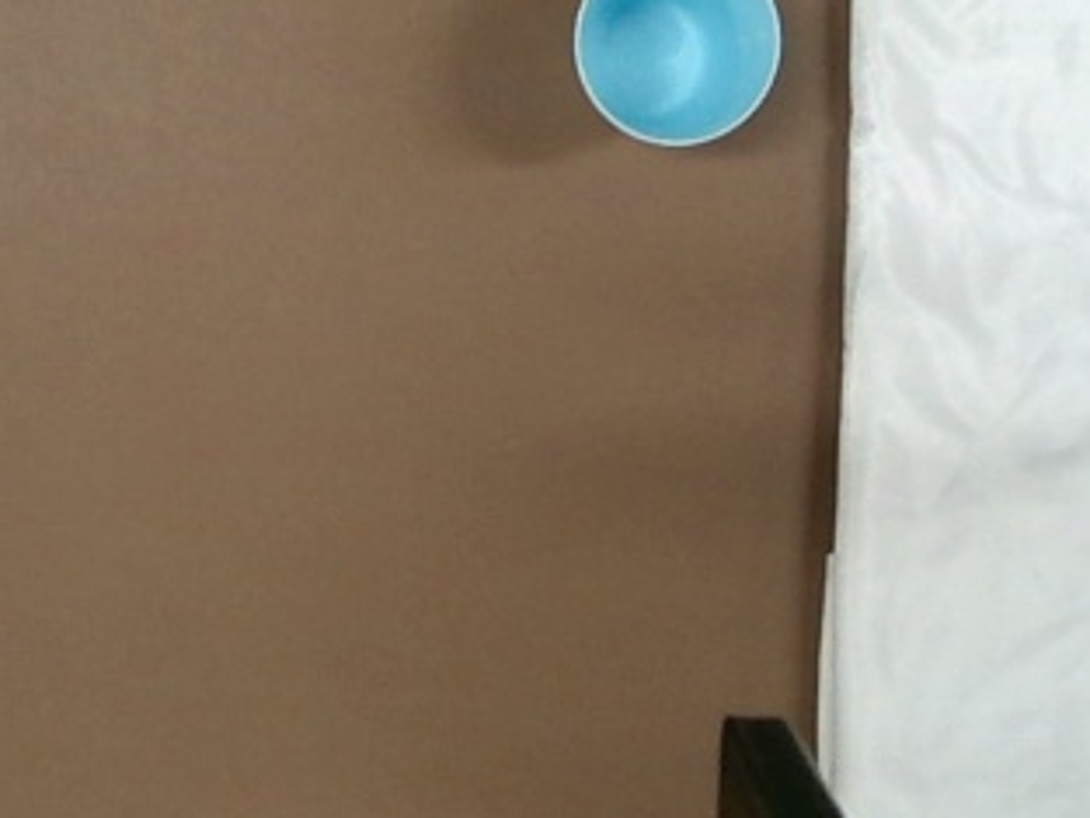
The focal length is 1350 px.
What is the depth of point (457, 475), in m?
0.606
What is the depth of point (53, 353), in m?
0.605
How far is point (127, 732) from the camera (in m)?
0.622
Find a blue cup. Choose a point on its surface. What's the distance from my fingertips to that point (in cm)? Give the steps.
Where the fingertips would meet: at (323, 803), depth ≈ 16.4 cm
Blue cup: at (680, 36), depth ≈ 57.7 cm
Forward = object depth - fingertip depth = 57.7 - 16.4 = 41.3 cm
Right of the fingertips ≈ 12.7 cm
Down from the fingertips ≈ -17.2 cm
Total distance = √(forward² + right² + down²) = √(41.3² + 12.7² + (-17.2)²) = 46.5 cm
